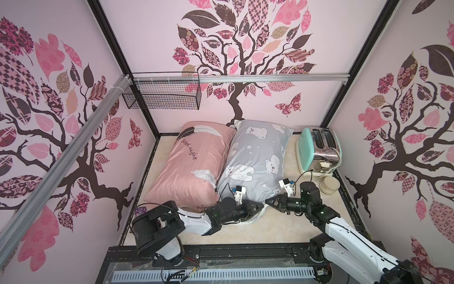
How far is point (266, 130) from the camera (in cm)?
104.5
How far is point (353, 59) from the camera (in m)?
0.899
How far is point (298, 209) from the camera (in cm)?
68.5
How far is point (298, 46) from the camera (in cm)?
84.8
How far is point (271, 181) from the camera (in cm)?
83.2
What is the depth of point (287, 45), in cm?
84.0
